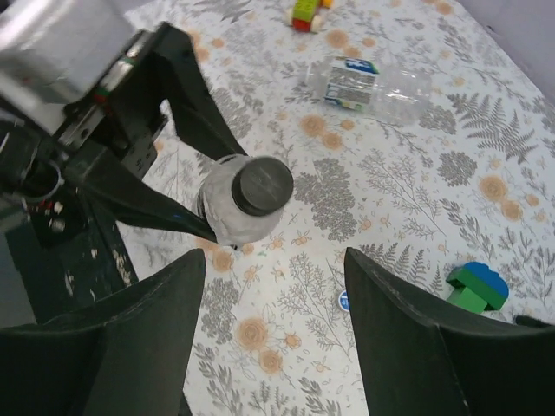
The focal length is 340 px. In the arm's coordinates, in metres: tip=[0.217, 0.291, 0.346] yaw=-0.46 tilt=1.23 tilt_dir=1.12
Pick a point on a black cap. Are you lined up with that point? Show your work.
Black cap: pixel (263, 185)
Where the gripper would land if lowered vertically: (282, 310)
Error right in the image ≈ -0.006 m
Error up in the image ≈ 0.039 m
Image right, in the arm's axes = (cos(yaw), sin(yaw)) = (cos(-0.46), sin(-0.46)) = (0.896, -0.444)
Image up, in the arm's axes = (-sin(yaw), cos(yaw)) = (0.444, 0.896)
Move = error right × image right + error up × image up = -0.006 × (0.896, -0.444) + 0.039 × (0.444, 0.896) = (0.012, 0.038) m
New position = tip + move = (0.217, 0.291) + (0.012, 0.038) = (0.229, 0.329) m
Length of the move = √(0.012² + 0.038²) = 0.040 m
Lined up (within 0.02 m)? 0.040 ≥ 0.02, so no
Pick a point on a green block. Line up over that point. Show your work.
Green block: pixel (463, 298)
Where the gripper would land if lowered vertically: (282, 310)
Error right in the image ≈ 0.229 m
Error up in the image ≈ 0.012 m
Image right, in the arm's axes = (cos(yaw), sin(yaw)) = (cos(-0.46), sin(-0.46)) = (0.896, -0.444)
Image up, in the arm's axes = (-sin(yaw), cos(yaw)) = (0.444, 0.896)
Move = error right × image right + error up × image up = 0.229 × (0.896, -0.444) + 0.012 × (0.444, 0.896) = (0.211, -0.091) m
New position = tip + move = (0.217, 0.291) + (0.211, -0.091) = (0.428, 0.200) m
Length of the move = √(0.211² + (-0.091)²) = 0.230 m
Lined up before moving (within 0.02 m)? 0.230 ≥ 0.02, so no
